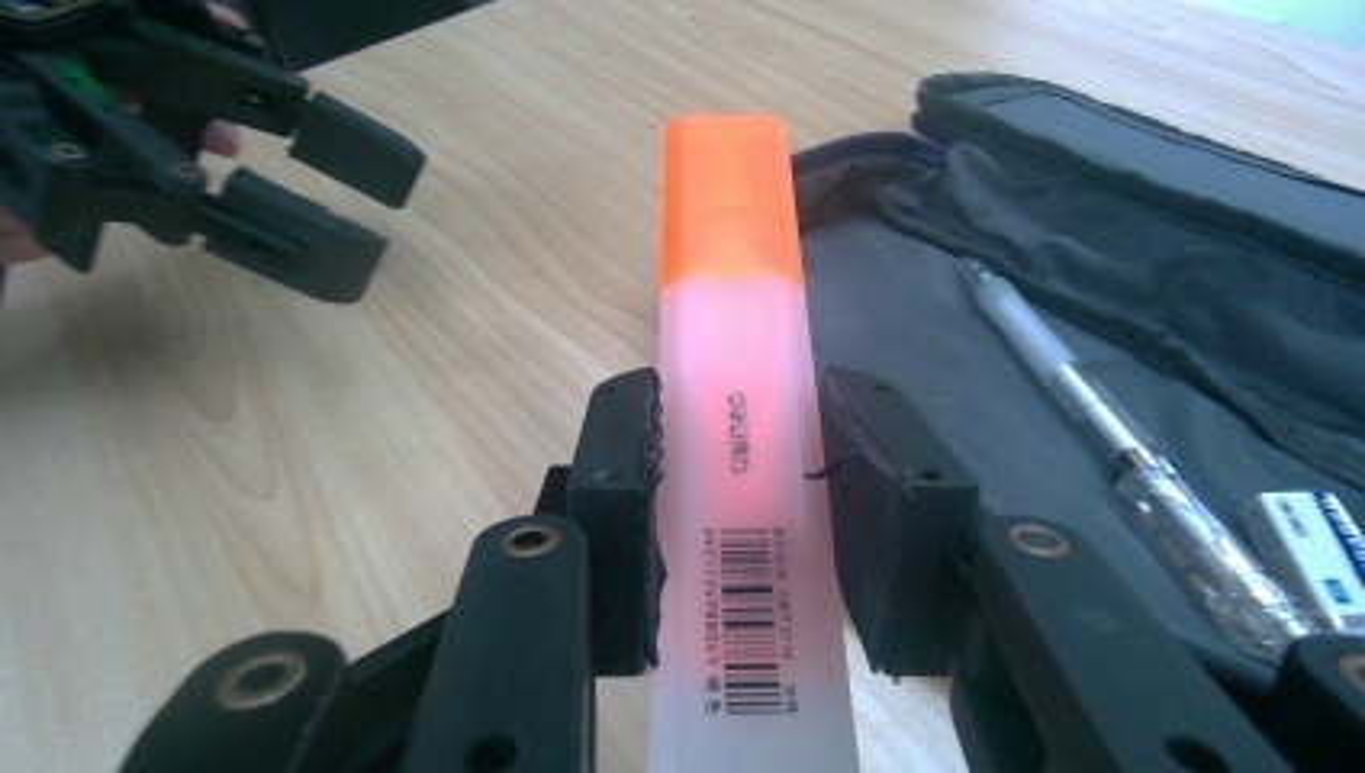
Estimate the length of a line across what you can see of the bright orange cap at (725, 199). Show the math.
Physical size ~ 2.2 cm
Edge pixels: (666, 201), (794, 198)
Apparent size = sqrt((794 - 666)**2 + (201 - 198)**2) = 128 px
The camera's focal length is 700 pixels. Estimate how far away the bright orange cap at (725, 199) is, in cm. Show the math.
Depth = focal length * physical size / apparent size = 700 * 2.2 / 128 = 12.0 cm
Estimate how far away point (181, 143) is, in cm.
22.1
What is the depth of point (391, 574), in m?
0.189
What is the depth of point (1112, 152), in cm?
23.3
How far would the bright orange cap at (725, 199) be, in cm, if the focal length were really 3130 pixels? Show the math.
Depth = focal length * physical size / apparent size = 3130 * 2.2 / 128 = 53.8 cm
